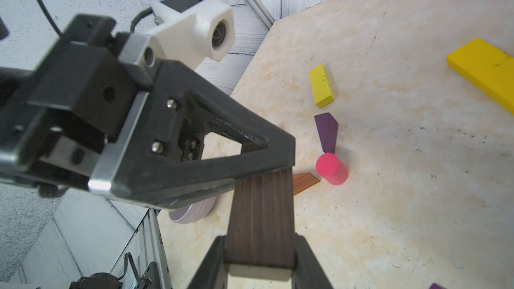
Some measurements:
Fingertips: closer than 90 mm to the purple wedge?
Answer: No
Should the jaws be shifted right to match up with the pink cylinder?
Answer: Yes
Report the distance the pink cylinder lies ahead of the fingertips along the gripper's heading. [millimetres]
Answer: 127
